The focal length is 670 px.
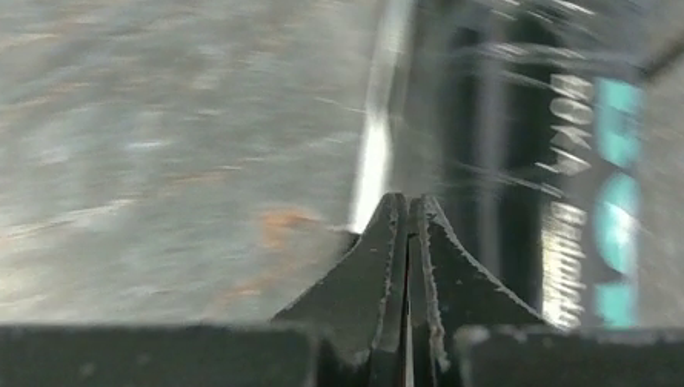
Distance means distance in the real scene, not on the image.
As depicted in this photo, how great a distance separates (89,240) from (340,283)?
0.511 ft

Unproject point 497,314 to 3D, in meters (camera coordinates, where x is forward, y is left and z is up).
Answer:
(0.083, -0.019, -0.015)

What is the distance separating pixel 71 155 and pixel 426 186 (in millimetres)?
118

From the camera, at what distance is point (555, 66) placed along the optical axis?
6.93 inches

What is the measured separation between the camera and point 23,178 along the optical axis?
22.6 centimetres

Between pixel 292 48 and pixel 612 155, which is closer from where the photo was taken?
pixel 612 155

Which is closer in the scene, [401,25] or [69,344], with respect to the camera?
[69,344]

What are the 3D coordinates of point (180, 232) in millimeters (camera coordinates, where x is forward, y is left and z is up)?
(232, 53, -12)

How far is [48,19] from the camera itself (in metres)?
0.224

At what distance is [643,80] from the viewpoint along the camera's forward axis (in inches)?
9.79

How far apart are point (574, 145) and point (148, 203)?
139 mm

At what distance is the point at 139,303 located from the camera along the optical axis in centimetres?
23.1

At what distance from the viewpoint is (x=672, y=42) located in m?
0.250

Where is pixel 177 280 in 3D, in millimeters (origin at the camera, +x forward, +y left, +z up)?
(232, 54, -28)

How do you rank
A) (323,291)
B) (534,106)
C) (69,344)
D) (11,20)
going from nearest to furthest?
(69,344)
(323,291)
(534,106)
(11,20)

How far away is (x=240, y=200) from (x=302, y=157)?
0.083 feet

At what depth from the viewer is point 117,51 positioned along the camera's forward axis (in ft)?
0.743

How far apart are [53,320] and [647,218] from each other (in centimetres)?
21.5

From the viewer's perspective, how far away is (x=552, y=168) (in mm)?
177

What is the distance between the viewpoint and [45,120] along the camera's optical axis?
22.5cm

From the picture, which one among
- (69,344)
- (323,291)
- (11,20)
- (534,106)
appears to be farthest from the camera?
(11,20)

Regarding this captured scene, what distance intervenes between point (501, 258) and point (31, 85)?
0.523 feet
